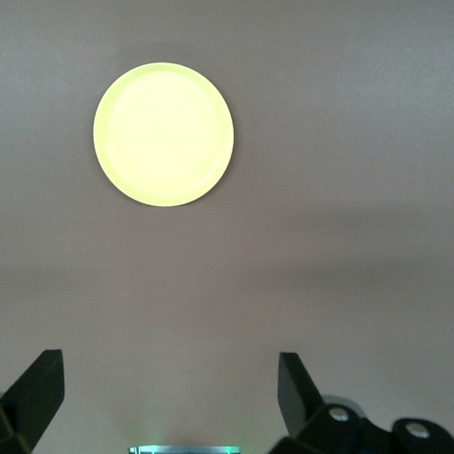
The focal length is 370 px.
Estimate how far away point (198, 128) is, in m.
0.493
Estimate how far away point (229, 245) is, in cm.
53.2
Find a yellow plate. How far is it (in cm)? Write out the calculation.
Position in the image: (164, 136)
Endpoints: (163, 62), (163, 205)
Size in the image = 205 - 62 = 143 px
True size ≈ 18.6 cm
Distance from the camera = focal length × true size / size in the image = 370 × 18.6 / 143 = 48.1 cm
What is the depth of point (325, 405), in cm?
10.9
